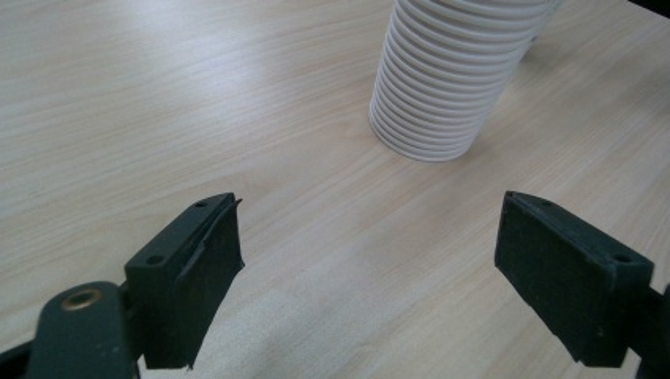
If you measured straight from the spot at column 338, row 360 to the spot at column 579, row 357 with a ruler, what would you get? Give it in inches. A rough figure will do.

roughly 4 in

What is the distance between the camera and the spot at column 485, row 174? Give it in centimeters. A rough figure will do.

roughly 22 cm

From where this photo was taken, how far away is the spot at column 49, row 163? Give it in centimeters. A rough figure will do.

roughly 19 cm

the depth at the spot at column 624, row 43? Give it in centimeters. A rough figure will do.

roughly 35 cm

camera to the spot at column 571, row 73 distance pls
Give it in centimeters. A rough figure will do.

roughly 30 cm

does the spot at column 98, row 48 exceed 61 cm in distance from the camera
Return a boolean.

false

